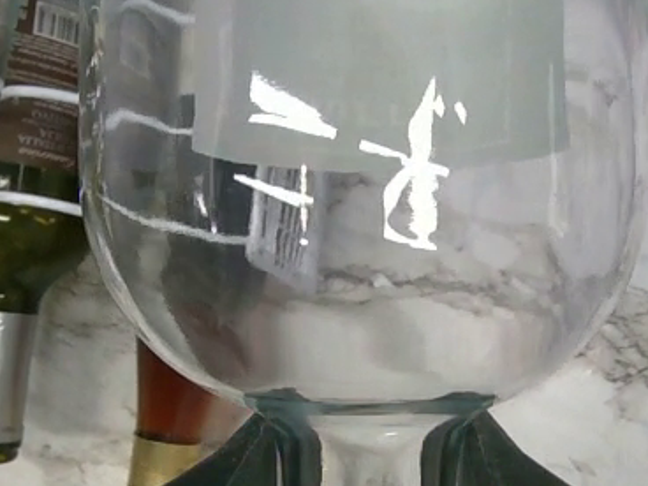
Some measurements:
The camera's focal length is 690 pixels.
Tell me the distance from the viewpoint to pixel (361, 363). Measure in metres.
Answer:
Close to 0.130 m.
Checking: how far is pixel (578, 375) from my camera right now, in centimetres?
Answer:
I'd say 33.7 cm.
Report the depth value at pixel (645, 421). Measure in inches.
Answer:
I'd estimate 13.0 in.
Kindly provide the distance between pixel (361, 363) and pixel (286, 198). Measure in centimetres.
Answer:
Best guess: 3.4 cm.
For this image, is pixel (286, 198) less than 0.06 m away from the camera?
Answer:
no
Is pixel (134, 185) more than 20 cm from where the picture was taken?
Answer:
no
